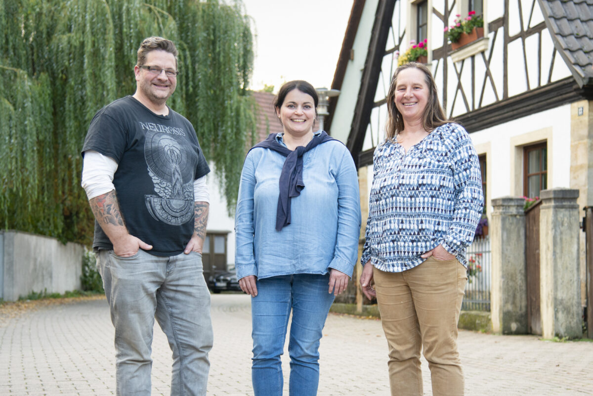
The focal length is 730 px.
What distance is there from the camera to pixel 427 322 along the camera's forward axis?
3586 millimetres

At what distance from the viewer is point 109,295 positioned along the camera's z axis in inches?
144

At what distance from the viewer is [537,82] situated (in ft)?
39.3

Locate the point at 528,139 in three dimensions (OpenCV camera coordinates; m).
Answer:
(3.91, -0.98, 12.25)

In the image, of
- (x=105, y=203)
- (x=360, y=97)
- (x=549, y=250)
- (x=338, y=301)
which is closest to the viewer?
(x=105, y=203)

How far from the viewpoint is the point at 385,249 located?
371 centimetres

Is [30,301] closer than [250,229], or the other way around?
[250,229]

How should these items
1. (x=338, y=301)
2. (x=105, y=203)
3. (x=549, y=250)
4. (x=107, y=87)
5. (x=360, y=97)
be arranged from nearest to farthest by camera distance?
(x=105, y=203) < (x=549, y=250) < (x=107, y=87) < (x=338, y=301) < (x=360, y=97)

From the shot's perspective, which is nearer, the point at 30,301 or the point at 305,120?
the point at 305,120

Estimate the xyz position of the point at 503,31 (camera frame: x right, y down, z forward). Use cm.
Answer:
(368, -295, 1288)

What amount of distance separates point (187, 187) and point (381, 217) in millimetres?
1033

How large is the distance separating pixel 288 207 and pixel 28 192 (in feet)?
36.3

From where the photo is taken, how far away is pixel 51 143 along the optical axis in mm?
13680

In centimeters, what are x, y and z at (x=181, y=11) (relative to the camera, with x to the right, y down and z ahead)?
(-237, -382, 1488)

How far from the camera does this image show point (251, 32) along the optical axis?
1527 cm

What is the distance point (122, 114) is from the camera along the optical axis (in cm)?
365

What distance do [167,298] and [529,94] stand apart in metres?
9.79

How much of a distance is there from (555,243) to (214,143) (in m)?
8.02

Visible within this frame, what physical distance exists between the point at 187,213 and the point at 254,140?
11581 mm

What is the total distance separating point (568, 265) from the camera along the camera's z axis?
29.9 ft

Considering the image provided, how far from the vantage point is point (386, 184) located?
147 inches

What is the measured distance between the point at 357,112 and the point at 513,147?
6.21m

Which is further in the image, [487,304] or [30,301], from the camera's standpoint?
[30,301]
